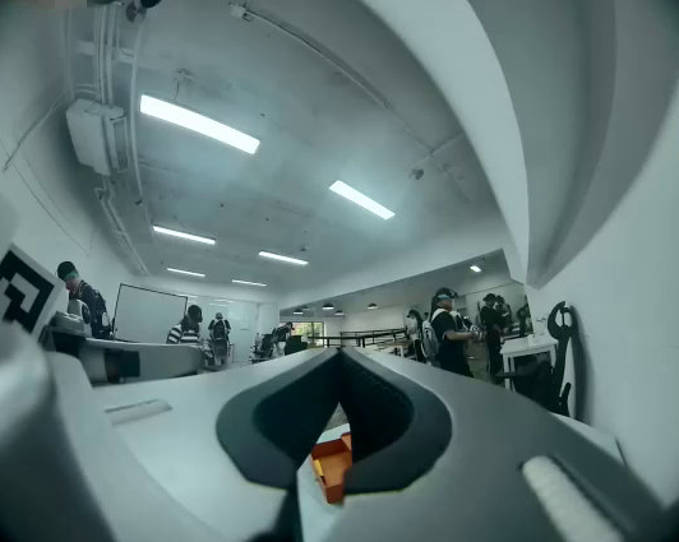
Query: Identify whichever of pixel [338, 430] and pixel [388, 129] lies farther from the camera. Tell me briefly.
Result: Pixel [388, 129] is the farther one.
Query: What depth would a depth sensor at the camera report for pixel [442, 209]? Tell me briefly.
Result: It's roughly 3.43 meters from the lens.
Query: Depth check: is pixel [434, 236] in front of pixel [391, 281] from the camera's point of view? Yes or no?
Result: yes
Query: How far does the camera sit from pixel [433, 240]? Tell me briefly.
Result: 3.55 meters.
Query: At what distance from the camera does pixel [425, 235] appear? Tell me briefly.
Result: The camera is 3.69 meters from pixel [425, 235].
